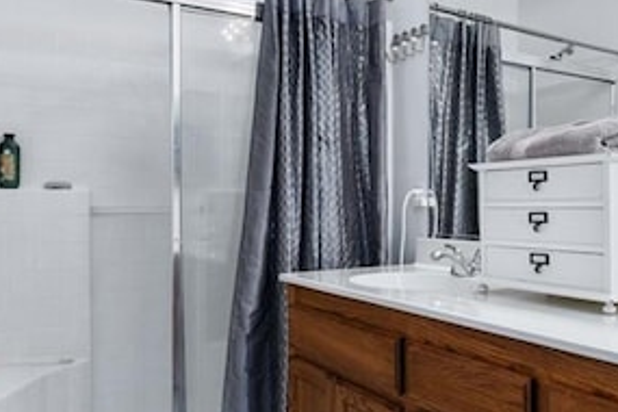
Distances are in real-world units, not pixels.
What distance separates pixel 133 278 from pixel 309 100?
115 cm

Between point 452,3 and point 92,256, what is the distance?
1.86 m

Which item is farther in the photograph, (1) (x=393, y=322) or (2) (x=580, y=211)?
(1) (x=393, y=322)

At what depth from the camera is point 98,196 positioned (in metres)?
2.94

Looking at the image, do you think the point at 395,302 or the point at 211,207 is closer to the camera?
the point at 395,302

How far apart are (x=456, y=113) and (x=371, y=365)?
3.11 ft

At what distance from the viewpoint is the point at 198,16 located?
7.90 feet

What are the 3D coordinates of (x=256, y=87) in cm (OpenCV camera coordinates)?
(-16, -41, 221)

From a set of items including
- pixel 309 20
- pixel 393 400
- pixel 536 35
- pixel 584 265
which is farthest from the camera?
pixel 309 20

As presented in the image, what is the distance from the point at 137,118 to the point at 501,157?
184 centimetres

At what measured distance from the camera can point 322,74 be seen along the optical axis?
2.25 metres

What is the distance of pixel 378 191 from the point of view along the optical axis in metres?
2.35

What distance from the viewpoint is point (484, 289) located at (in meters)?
1.54

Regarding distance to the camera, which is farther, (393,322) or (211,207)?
(211,207)

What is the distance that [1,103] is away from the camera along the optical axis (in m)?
2.91

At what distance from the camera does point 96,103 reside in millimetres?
2967

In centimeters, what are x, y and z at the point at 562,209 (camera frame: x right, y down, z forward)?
(54, 1, 125)

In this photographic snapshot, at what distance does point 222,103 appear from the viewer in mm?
2499

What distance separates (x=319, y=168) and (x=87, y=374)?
1386 mm

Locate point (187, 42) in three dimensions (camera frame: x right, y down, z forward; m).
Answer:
(-0.43, -0.61, 2.43)

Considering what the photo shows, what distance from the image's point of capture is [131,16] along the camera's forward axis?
9.06 feet

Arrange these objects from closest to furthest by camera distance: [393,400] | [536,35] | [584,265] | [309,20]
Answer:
1. [584,265]
2. [393,400]
3. [536,35]
4. [309,20]

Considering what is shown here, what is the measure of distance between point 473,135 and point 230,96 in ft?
3.26
